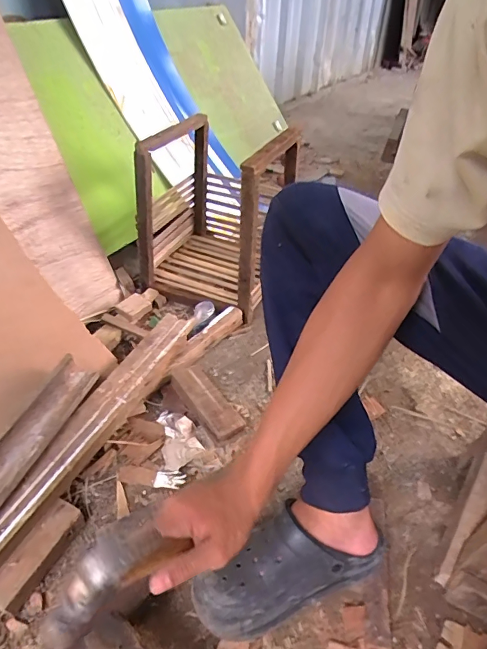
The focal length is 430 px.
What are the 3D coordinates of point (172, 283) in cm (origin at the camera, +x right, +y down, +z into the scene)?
(-18.1, -10.6, 111.3)

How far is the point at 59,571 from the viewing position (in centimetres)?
62.0

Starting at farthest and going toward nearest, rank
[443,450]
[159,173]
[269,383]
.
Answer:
[159,173] > [269,383] > [443,450]

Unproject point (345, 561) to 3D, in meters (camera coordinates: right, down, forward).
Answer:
(0.132, 0.308, 0.564)

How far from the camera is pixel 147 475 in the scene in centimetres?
72.5

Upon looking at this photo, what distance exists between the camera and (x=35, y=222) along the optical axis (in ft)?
2.98

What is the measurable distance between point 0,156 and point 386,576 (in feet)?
3.28

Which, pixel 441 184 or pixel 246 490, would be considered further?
pixel 246 490

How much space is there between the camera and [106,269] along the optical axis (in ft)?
3.47

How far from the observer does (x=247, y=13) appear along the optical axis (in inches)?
95.17

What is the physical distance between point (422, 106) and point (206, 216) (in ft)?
3.35

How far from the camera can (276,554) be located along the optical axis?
552 millimetres

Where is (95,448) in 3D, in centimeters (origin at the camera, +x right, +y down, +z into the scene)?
(-23.9, 20.0, 70.0)

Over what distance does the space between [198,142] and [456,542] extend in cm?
102.6

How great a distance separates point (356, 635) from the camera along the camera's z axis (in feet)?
1.85

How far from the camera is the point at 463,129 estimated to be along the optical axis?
11.11 inches

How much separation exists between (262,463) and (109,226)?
2.996 ft

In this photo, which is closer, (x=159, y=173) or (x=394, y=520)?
(x=394, y=520)

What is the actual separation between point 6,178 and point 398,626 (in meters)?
1.00

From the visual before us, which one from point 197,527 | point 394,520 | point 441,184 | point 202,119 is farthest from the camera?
point 202,119

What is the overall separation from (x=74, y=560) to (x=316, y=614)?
35.1 centimetres

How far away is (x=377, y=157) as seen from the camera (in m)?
2.19

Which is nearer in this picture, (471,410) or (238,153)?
(471,410)
